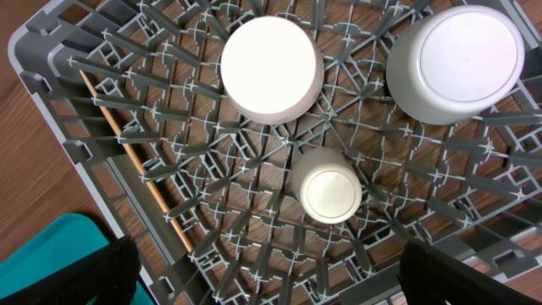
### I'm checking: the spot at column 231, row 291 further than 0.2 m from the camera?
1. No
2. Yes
2. Yes

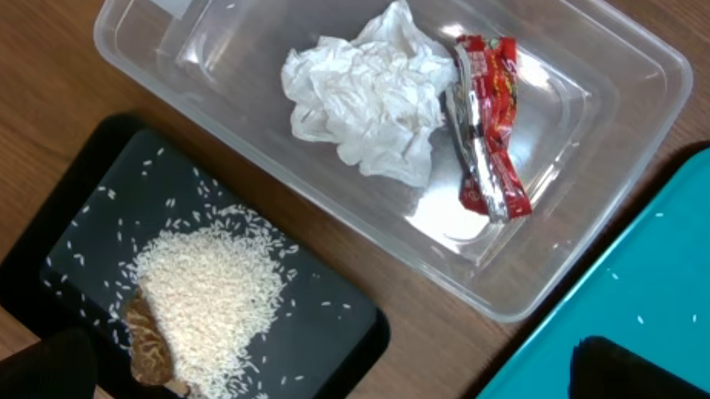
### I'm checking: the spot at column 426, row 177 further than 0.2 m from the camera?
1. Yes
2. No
1. Yes

